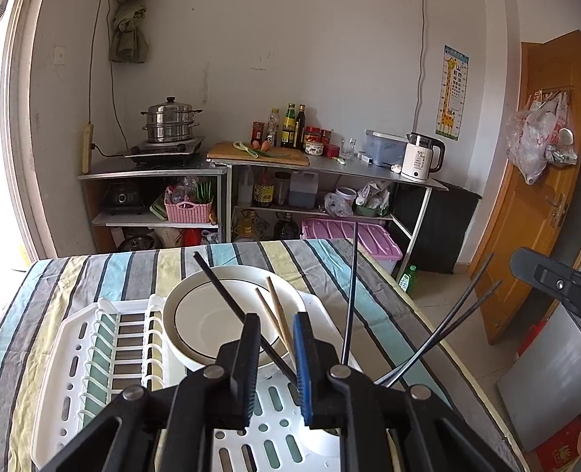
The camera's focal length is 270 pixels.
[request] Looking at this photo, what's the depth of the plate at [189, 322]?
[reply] 25.7 cm
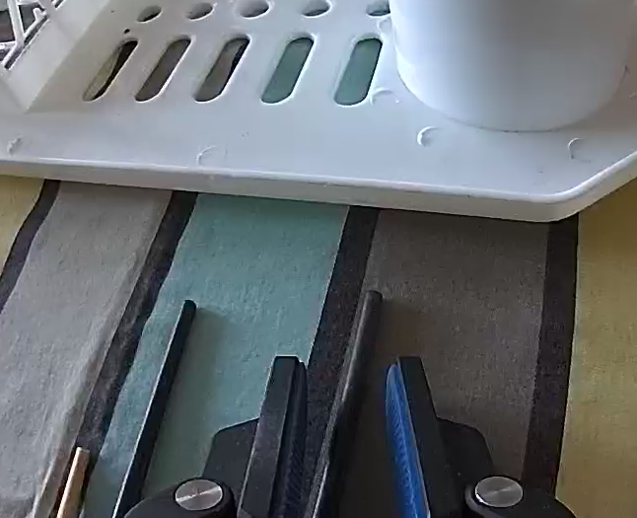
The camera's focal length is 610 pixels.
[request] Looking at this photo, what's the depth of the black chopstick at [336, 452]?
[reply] 12.6 cm
